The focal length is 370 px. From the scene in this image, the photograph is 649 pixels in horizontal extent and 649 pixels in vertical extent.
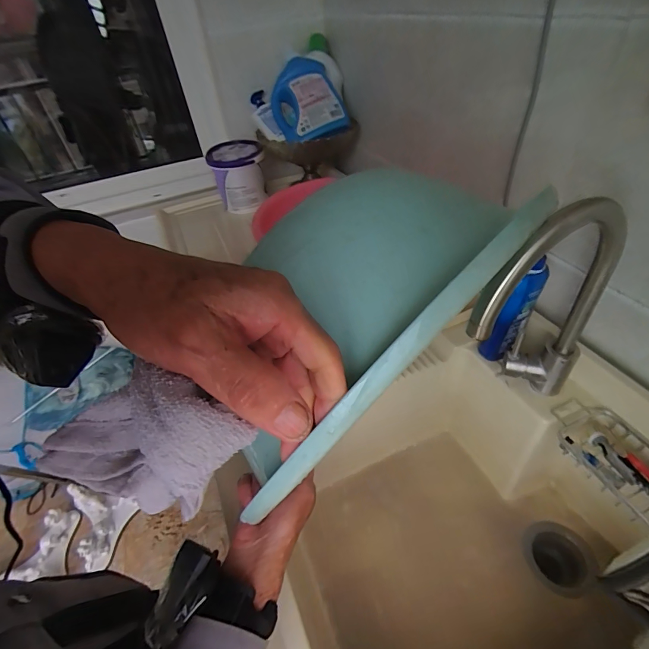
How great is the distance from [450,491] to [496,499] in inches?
3.12

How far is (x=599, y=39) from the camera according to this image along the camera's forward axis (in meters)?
0.450

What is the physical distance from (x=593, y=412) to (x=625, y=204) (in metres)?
0.296

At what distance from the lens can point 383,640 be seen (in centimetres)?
54.8

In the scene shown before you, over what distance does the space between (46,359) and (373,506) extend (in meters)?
0.606

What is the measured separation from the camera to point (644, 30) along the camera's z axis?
412mm

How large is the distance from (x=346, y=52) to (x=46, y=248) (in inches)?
39.14

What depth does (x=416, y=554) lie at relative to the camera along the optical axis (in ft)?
2.000

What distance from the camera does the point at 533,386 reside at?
1.860 feet

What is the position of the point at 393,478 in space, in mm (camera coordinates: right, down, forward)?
(131, 290, 694)

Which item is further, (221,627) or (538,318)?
(538,318)

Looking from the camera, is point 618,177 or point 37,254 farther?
point 618,177

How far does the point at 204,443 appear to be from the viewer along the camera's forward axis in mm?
147

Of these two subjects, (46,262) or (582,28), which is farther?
(582,28)

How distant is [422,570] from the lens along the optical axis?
59.6cm

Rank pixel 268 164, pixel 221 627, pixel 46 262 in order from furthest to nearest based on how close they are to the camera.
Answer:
pixel 268 164
pixel 221 627
pixel 46 262

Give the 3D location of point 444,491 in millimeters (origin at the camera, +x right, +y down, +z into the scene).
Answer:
(219, 306, 672)

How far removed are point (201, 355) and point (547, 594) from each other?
69.4 centimetres

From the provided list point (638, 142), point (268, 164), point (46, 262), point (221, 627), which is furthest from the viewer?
point (268, 164)

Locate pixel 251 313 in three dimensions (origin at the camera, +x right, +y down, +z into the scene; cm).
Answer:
(-3.2, -0.5, 15.9)

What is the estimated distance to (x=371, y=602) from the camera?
579 millimetres

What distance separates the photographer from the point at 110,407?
182 millimetres

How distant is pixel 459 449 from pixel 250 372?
0.707 meters
